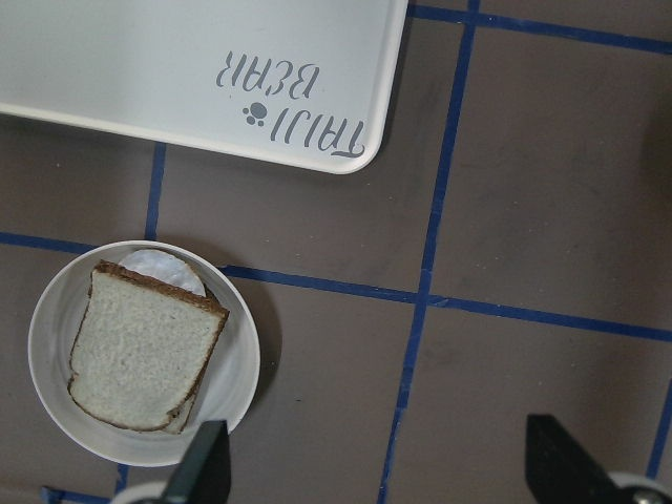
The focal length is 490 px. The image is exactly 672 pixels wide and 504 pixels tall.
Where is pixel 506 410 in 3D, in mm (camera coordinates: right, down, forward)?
(152, 143, 441)

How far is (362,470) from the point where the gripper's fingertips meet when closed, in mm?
326

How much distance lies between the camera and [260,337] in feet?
1.44

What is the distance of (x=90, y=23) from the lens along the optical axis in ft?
1.34

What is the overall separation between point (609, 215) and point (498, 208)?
0.10 meters

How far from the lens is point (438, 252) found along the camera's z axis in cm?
42.6

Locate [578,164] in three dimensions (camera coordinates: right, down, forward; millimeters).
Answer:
(203, -74, 414)

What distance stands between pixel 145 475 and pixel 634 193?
0.51m

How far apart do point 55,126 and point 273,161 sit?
7.59 inches

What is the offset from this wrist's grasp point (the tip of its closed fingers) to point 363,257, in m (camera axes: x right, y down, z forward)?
(0.011, -0.053, 0.268)

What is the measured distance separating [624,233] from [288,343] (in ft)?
1.01

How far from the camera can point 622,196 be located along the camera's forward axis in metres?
0.42

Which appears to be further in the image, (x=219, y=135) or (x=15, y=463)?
(x=15, y=463)

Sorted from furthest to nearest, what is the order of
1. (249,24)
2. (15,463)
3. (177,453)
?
(15,463) → (177,453) → (249,24)

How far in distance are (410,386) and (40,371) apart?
325 mm

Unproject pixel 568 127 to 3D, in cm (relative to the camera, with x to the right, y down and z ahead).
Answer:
(19.4, -10.5, 41.0)

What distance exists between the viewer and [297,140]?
1.362 ft

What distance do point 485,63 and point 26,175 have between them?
406 mm

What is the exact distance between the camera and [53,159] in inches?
16.69

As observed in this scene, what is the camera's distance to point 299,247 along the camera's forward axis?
16.87 inches

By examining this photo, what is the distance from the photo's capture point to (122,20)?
0.41 metres

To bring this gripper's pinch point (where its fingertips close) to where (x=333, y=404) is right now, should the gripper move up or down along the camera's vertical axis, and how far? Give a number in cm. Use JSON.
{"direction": "down", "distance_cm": 8.2}

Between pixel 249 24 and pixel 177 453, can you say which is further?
pixel 177 453

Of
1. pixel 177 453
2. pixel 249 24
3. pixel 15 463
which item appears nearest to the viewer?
pixel 249 24

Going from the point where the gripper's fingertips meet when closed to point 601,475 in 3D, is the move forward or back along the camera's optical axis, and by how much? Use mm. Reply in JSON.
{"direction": "back", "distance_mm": 49}

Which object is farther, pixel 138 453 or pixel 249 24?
pixel 138 453

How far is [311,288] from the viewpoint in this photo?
1.420 ft
